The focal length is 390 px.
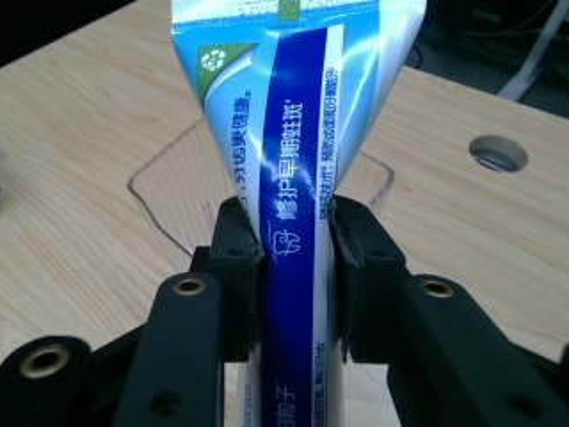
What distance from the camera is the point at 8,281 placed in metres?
0.281

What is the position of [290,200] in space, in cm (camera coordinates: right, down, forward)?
(0.1, -0.3, 8.2)

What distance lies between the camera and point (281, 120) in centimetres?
8.3

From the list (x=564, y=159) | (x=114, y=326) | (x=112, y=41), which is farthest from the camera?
(x=112, y=41)

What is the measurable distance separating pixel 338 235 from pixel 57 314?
0.258 meters

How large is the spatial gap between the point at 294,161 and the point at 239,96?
19 mm

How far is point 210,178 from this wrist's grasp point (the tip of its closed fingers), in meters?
0.146

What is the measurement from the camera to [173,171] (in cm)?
21.7

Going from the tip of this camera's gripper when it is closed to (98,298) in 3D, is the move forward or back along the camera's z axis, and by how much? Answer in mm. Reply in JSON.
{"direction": "forward", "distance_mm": 161}

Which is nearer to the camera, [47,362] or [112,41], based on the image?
[47,362]

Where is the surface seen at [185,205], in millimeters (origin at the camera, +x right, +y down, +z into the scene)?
(-62, -5, 240)

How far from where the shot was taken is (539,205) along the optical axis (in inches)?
12.76

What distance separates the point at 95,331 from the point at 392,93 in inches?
14.18

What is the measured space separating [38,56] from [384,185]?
0.510 meters

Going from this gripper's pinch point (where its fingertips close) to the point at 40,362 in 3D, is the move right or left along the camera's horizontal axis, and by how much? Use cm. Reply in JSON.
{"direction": "left", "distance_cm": 3.9}

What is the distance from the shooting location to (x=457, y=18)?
1.425m

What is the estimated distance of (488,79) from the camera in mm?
1509

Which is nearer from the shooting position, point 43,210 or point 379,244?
point 379,244

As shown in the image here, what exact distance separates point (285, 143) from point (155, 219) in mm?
142

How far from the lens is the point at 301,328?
8.4 centimetres

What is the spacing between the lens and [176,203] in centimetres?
23.1

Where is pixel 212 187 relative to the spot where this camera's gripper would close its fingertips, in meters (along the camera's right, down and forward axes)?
(-0.049, -0.023, 0.141)

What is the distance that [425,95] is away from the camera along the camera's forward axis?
417 mm

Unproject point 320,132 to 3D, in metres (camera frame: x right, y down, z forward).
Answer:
(0.008, -0.017, 0.082)

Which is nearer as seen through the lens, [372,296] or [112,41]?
[372,296]

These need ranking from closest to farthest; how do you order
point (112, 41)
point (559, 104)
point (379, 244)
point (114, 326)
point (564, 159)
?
1. point (379, 244)
2. point (114, 326)
3. point (564, 159)
4. point (112, 41)
5. point (559, 104)
